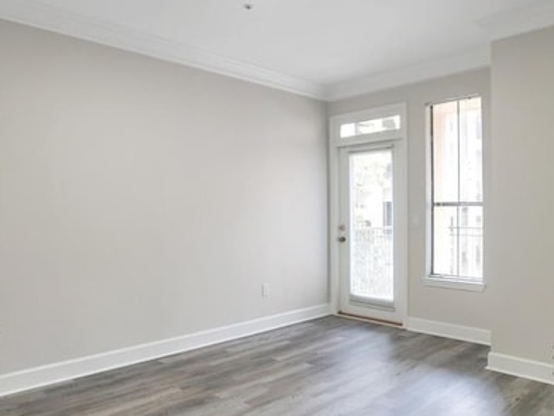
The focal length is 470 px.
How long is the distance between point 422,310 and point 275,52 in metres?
2.91

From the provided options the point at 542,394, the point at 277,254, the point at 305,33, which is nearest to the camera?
the point at 542,394

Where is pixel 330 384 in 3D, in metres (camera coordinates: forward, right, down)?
(3.34, 0.38, 1.25)

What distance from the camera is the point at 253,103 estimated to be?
15.8ft

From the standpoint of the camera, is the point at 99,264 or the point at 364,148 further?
the point at 364,148

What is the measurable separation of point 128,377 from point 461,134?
3.65 meters

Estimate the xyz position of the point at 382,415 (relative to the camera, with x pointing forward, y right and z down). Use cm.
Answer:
(283, 63, 125)

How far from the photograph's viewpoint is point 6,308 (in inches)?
125

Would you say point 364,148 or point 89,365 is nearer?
point 89,365

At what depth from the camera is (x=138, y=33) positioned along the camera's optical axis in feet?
12.4

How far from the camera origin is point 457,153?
181 inches

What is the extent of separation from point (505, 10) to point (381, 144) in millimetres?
1942

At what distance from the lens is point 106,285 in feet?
12.0

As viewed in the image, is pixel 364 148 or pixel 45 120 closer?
pixel 45 120

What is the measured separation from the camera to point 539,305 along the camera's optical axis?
11.3 ft

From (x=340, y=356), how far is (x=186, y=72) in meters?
2.82

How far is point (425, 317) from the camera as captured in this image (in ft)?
15.5

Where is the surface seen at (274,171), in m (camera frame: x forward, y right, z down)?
(5.01, -0.03, -0.39)

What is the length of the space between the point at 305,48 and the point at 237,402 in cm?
297

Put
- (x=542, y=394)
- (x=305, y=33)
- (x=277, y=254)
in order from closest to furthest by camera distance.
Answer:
(x=542, y=394) < (x=305, y=33) < (x=277, y=254)

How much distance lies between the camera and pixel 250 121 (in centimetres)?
477

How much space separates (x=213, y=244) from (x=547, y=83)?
299cm

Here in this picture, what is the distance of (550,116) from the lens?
134 inches
